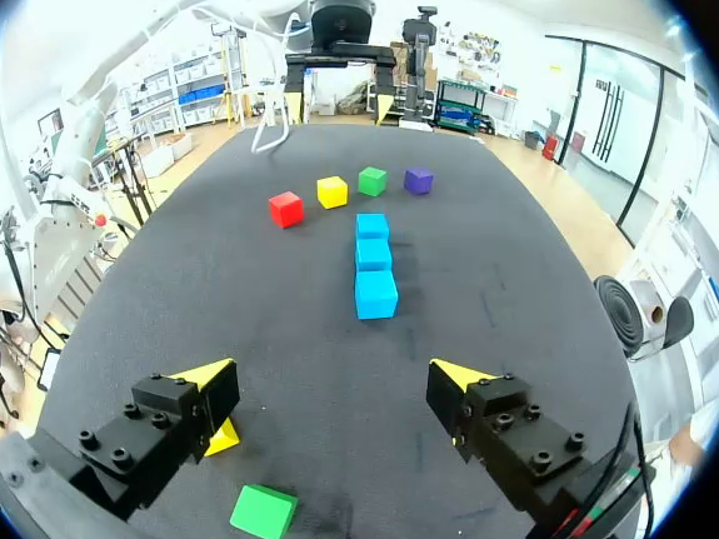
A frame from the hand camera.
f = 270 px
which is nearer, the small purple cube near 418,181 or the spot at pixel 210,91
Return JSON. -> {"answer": "small purple cube near 418,181"}
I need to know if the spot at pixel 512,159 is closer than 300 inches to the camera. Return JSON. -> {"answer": true}
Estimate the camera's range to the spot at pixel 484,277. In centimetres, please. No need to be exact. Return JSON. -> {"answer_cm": 27}
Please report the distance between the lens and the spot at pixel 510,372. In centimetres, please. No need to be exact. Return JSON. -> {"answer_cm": 19}
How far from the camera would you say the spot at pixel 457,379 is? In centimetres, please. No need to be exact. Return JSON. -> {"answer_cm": 8}
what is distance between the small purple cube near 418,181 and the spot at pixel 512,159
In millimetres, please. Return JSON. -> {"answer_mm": 3425}
